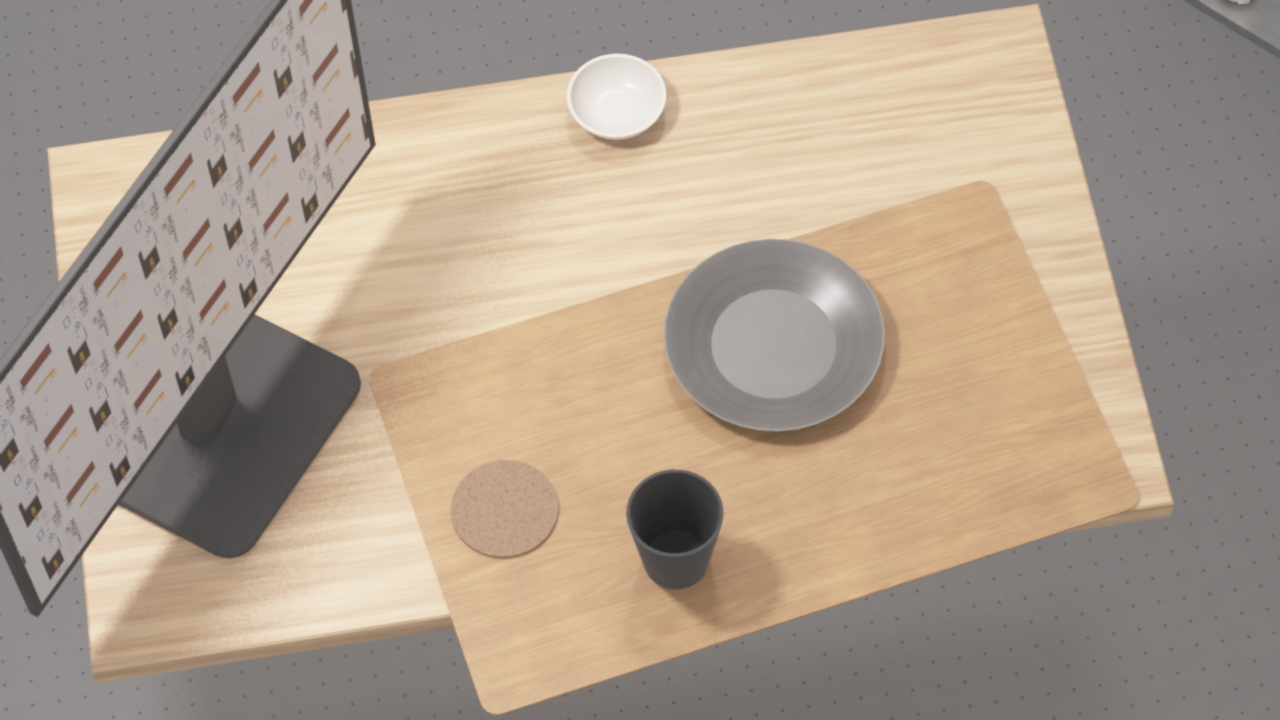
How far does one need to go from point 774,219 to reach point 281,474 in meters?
0.52

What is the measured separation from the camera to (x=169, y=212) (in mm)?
2558

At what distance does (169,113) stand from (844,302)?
4.390 ft

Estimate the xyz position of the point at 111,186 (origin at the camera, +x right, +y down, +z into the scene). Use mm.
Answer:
(-496, -163, 3015)

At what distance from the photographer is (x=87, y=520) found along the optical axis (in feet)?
8.80

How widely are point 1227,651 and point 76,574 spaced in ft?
4.30

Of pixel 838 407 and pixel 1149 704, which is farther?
pixel 1149 704

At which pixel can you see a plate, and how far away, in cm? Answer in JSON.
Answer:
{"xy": [774, 334], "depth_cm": 291.5}

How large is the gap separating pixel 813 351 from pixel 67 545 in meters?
0.69

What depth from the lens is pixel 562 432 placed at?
2.88m

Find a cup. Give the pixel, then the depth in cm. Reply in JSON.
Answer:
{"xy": [675, 526], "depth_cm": 281.7}

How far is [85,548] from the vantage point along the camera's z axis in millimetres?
2705

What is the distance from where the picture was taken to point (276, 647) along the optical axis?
109.98 inches

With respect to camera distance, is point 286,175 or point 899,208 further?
point 899,208

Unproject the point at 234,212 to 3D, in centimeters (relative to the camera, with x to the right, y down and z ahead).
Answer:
(-33.7, -12.3, 267.5)

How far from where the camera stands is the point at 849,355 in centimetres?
289.7

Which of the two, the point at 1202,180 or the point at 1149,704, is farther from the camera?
the point at 1202,180

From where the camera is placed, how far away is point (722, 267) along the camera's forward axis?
9.630 feet

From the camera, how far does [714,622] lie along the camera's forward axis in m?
2.78
